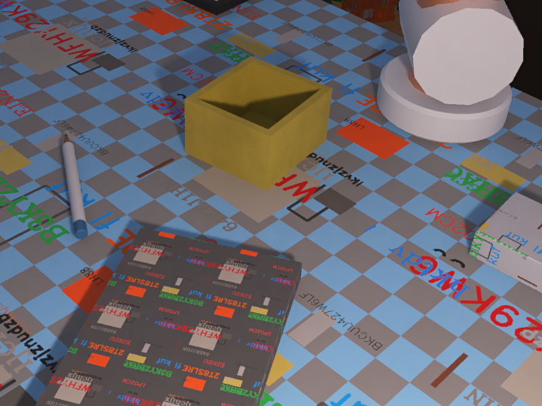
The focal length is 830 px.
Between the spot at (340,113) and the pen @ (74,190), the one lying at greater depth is the spot at (340,113).
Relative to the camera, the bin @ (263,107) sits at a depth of 83.2 centimetres.
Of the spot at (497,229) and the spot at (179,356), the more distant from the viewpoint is the spot at (497,229).
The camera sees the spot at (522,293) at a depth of 66.5 centimetres.
